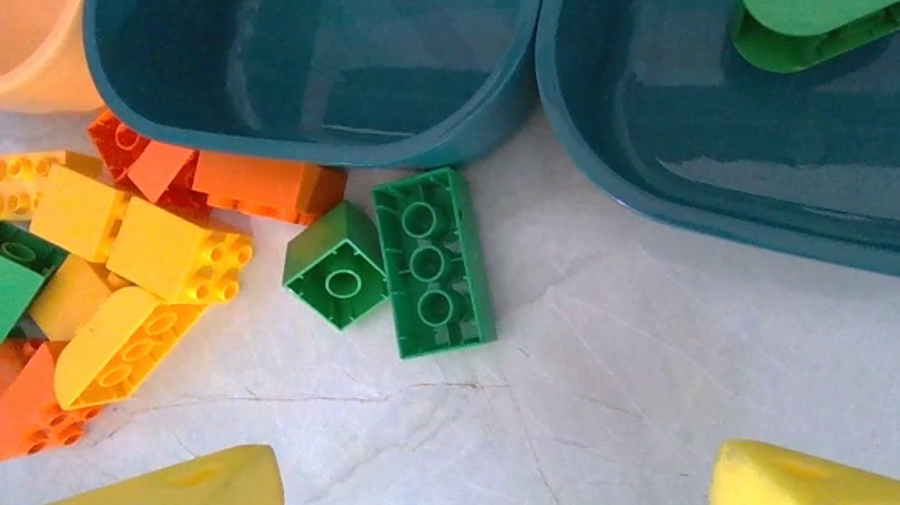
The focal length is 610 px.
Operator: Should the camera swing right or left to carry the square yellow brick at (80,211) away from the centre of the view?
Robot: Right
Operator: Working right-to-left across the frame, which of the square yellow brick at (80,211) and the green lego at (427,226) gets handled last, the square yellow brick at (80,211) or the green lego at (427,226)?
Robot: The square yellow brick
